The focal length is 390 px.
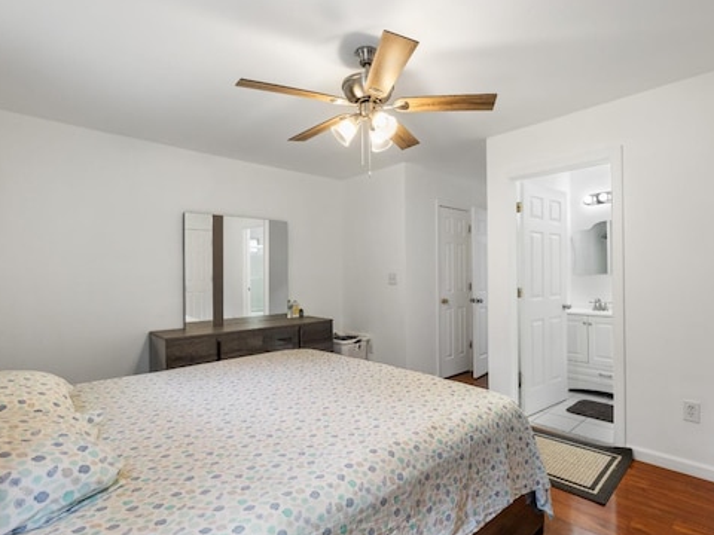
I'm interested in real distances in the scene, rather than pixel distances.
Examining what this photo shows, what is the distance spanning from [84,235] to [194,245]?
2.57 ft

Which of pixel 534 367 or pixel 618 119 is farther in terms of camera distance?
pixel 534 367

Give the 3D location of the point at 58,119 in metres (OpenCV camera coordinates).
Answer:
(-2.08, -1.04, 2.92)

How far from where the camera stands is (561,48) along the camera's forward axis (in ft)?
6.22

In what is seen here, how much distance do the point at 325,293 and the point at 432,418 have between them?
309 centimetres

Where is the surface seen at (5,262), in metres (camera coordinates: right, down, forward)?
(-2.33, -0.03, 2.77)

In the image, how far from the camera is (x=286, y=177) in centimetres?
418

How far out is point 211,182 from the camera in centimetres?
370

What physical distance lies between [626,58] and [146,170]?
3442 millimetres

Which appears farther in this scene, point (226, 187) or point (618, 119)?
point (226, 187)

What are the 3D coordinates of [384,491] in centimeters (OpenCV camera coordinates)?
(8, 64, 110)

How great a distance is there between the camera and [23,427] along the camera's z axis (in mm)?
1114

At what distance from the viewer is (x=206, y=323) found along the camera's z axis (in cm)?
363

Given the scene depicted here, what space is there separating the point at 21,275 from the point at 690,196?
433 cm

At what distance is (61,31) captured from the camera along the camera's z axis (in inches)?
74.3

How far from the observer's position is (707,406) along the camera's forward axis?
2113 mm

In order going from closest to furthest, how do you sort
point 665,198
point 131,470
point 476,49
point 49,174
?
1. point 131,470
2. point 476,49
3. point 665,198
4. point 49,174

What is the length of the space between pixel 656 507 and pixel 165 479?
7.62 ft

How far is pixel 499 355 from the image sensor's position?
122 inches

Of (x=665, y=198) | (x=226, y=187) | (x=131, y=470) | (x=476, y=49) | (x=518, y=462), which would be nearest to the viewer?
(x=131, y=470)

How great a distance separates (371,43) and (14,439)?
6.46 feet

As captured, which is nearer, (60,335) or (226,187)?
(60,335)

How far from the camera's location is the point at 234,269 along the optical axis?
12.5 ft
